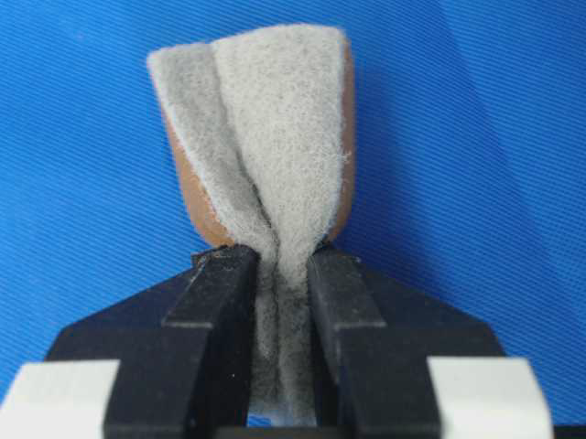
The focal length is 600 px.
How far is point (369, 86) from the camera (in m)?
0.183
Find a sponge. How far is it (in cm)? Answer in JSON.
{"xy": [257, 102], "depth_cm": 15.4}
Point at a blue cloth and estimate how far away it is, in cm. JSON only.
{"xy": [471, 183], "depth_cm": 17.5}
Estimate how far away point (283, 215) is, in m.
0.149
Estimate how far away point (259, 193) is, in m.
0.154
